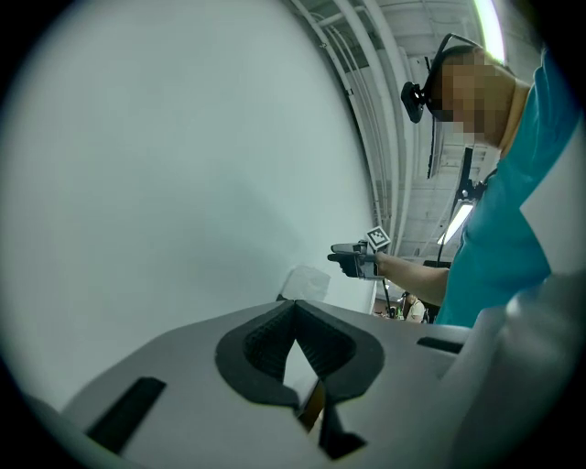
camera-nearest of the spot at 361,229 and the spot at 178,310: the spot at 178,310
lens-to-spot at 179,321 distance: 6.6 in
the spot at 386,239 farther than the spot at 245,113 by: 5.4 in
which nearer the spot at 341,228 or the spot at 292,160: the spot at 292,160
